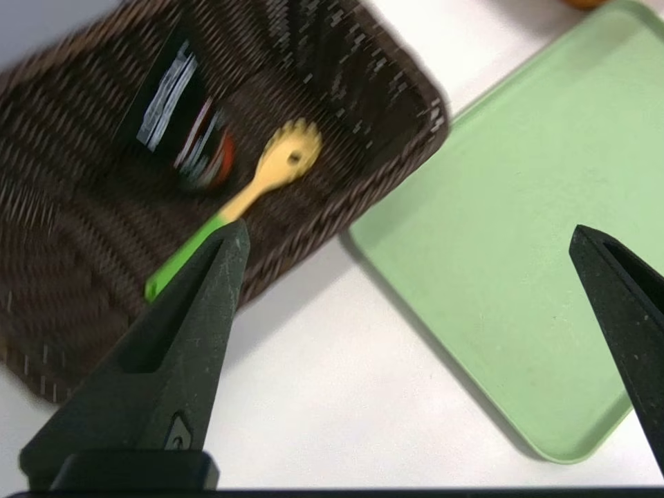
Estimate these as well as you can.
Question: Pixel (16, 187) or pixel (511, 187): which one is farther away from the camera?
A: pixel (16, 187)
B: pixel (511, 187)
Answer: B: pixel (511, 187)

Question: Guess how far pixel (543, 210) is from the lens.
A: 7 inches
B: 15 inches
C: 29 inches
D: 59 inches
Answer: B: 15 inches

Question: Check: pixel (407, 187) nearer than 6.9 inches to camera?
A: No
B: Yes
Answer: A: No

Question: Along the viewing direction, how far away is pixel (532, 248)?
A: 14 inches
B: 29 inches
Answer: A: 14 inches

